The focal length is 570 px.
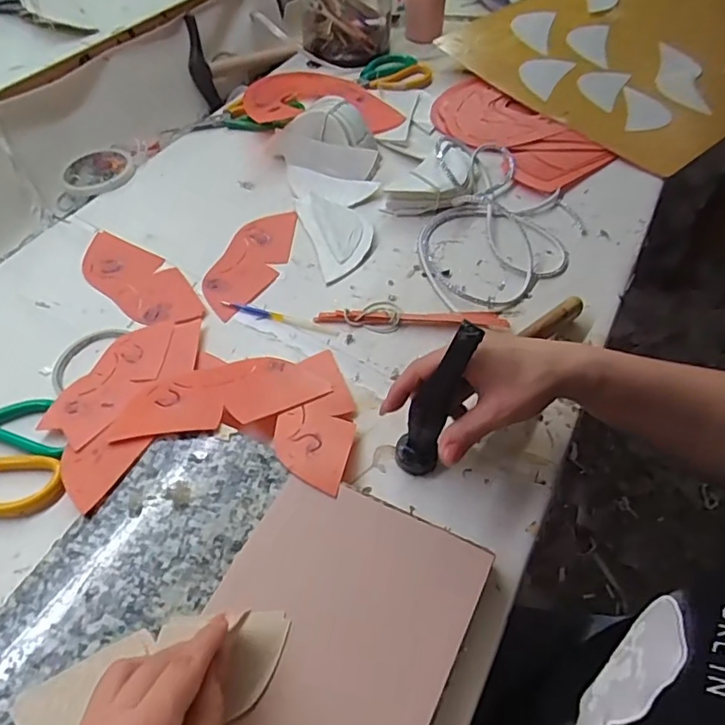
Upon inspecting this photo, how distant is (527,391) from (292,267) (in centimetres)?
32.2

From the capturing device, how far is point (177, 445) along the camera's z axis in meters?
0.454

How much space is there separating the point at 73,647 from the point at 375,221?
50.6 centimetres

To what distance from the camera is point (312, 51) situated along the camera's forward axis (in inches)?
36.10

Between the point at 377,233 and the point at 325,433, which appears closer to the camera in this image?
the point at 325,433

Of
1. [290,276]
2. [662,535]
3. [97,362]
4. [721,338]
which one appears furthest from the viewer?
[721,338]

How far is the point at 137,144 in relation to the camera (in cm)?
77.1

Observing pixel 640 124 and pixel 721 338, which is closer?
pixel 640 124

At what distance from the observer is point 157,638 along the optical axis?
0.365 meters

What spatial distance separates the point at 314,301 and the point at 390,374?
0.391ft

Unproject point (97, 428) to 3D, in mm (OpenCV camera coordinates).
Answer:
(-218, 54, 472)

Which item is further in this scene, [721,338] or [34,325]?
[721,338]

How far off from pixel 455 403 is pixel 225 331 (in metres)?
0.240

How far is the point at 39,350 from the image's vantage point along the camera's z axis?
21.63 inches

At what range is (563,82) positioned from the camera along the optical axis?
872 mm

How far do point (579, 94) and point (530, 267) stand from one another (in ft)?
1.335

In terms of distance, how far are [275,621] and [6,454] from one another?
27.0 cm

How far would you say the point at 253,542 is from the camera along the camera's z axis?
0.410m

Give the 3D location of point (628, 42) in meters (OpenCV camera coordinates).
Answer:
(0.464, -0.558, 1.000)

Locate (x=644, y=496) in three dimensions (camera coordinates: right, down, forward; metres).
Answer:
(0.603, 0.285, 1.225)

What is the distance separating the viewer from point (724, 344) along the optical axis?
1555 mm

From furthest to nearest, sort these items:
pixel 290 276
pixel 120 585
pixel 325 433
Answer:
1. pixel 290 276
2. pixel 325 433
3. pixel 120 585

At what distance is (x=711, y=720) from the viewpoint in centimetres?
23.3
